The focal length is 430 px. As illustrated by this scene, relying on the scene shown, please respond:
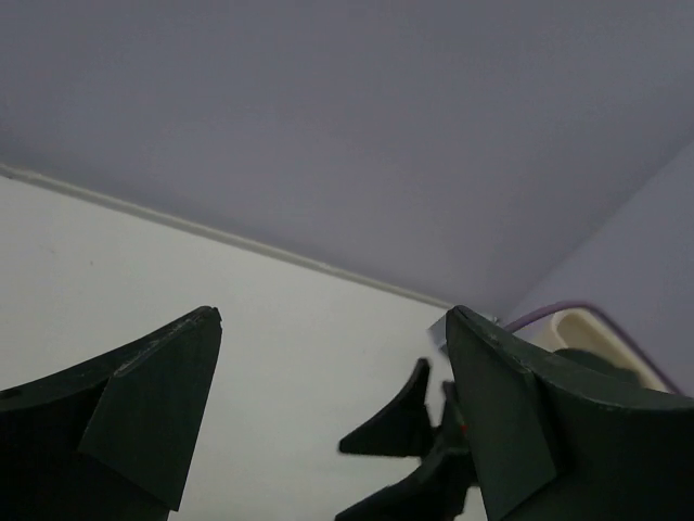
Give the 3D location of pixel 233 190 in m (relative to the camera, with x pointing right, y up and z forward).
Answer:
(-0.214, 0.140, 0.781)

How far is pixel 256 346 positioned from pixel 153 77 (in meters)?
0.435

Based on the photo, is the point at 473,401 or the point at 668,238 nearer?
the point at 473,401

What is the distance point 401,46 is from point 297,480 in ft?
2.113

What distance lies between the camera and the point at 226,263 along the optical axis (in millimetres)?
761

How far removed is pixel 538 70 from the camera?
720 millimetres

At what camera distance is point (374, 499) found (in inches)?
12.27

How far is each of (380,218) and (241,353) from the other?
0.405 m

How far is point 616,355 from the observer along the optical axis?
2.286 ft

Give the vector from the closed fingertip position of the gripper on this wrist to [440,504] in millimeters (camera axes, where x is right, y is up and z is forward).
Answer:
(69, -149, 143)

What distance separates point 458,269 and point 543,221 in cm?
21.9

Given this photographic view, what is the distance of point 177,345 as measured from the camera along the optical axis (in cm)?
11.3

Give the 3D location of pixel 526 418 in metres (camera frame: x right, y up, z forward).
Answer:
(0.035, -0.030, 0.084)

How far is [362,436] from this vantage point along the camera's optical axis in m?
0.401

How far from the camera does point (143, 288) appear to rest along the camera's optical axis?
2.057 feet

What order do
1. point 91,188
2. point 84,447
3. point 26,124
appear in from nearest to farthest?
1. point 84,447
2. point 26,124
3. point 91,188

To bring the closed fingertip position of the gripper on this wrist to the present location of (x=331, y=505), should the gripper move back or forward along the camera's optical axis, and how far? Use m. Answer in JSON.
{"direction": "forward", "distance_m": 0.380}

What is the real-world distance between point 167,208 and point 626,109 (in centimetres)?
88.5

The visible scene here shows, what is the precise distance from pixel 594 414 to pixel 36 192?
810mm

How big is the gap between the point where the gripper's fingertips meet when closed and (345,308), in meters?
0.697

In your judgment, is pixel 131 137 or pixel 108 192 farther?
pixel 108 192

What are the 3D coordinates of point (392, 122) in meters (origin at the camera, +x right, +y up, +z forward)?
(0.073, 0.253, 0.742)

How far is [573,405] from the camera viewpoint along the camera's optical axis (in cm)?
6.7

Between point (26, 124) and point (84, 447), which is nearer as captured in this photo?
point (84, 447)

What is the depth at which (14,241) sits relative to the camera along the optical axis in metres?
0.576

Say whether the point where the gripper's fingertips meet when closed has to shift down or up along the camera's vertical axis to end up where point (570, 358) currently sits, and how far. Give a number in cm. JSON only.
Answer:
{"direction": "down", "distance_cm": 5.4}

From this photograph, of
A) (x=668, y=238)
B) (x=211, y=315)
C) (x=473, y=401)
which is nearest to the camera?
(x=473, y=401)
